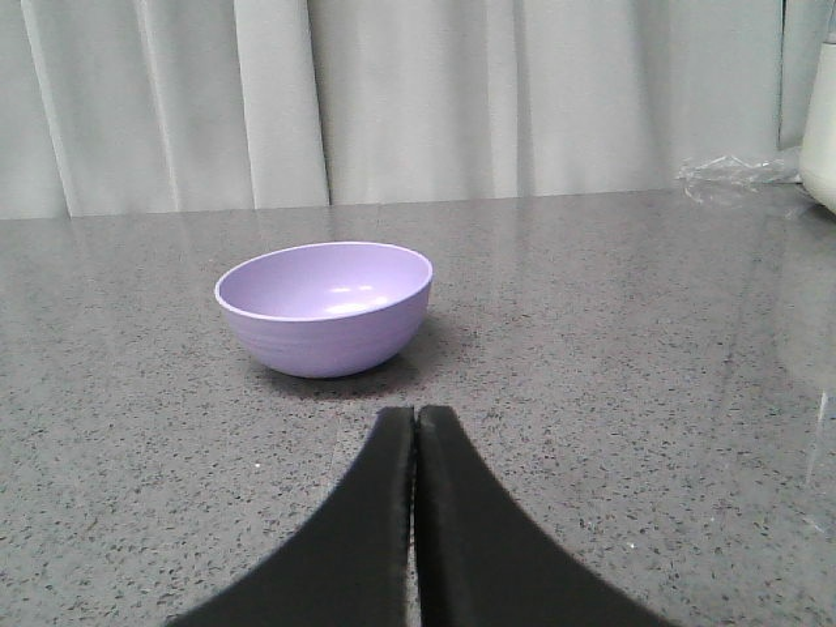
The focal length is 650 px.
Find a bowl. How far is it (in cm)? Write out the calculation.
Pixel: (306, 329)
Endpoints: (222, 309), (426, 309)
Size in the image = 426 - 222 = 204 px
True size ~ 11.6 cm
Depth = focal length * true size / size in the image = 650 * 11.6 / 204 = 37.0 cm
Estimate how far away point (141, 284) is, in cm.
57.4
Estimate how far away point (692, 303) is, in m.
0.48
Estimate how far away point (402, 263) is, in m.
0.44
